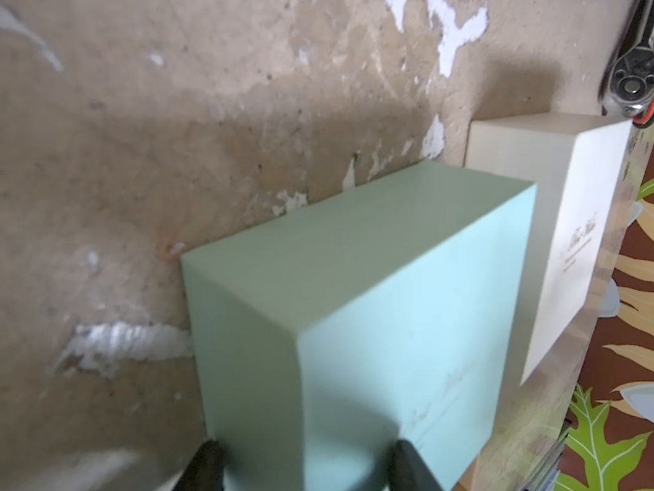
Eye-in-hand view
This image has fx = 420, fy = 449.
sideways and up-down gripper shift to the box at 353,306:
right: 0.007 metres; up: 0.048 metres
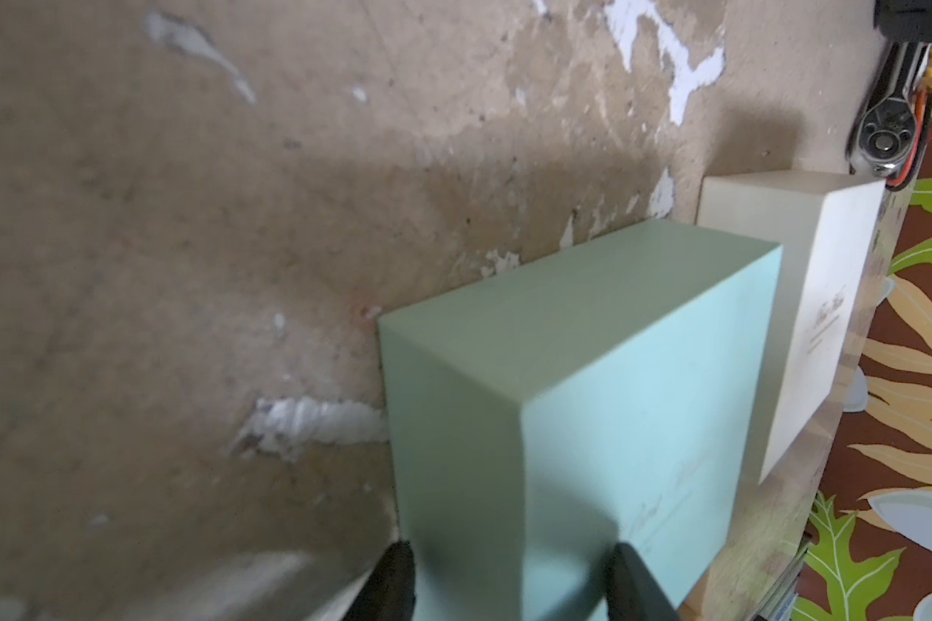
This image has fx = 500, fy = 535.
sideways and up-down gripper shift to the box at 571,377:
right: 0.008 metres; up: 0.048 metres
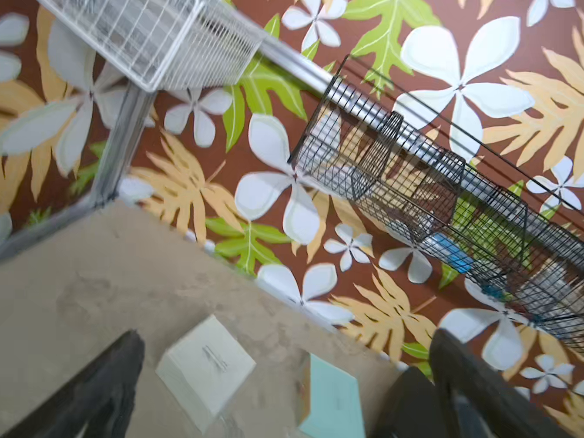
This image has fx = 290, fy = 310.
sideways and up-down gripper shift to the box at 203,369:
left: 0.105 metres; down: 0.273 metres
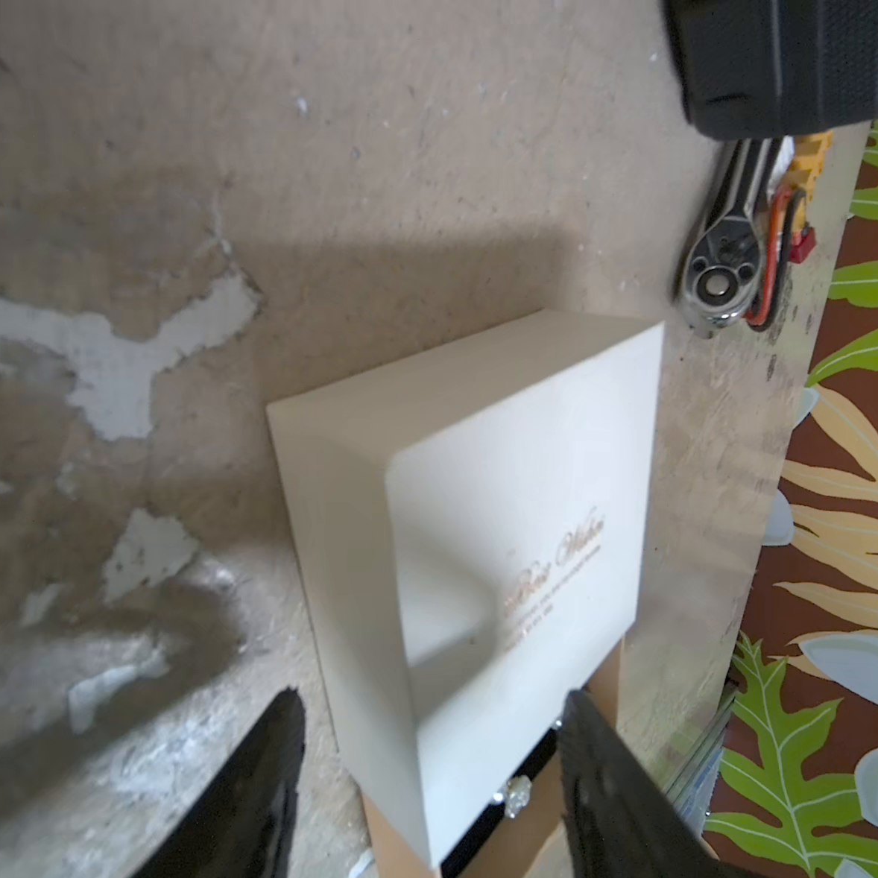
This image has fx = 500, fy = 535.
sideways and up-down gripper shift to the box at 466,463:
right: 0.005 metres; up: 0.047 metres
